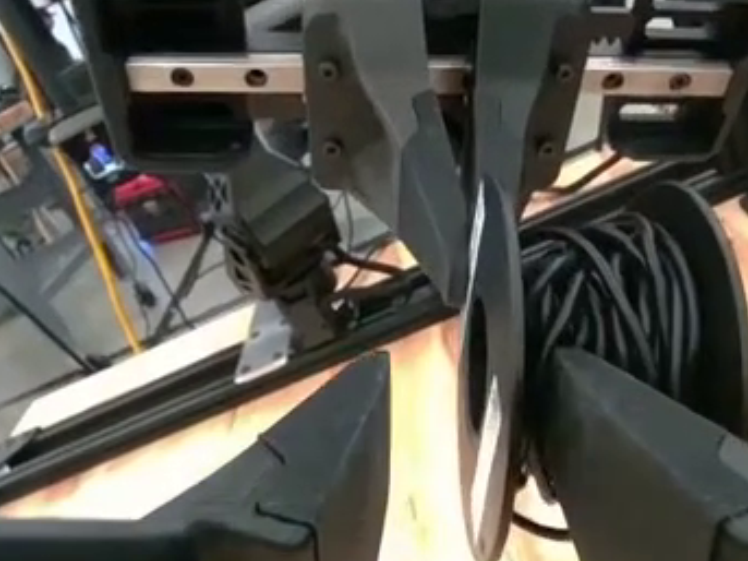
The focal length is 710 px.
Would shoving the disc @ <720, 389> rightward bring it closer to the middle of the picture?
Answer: No.
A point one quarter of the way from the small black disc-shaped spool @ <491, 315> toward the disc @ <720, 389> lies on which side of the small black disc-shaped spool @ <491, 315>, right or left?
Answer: Right.
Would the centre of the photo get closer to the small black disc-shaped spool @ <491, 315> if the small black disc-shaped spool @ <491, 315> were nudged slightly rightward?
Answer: No.
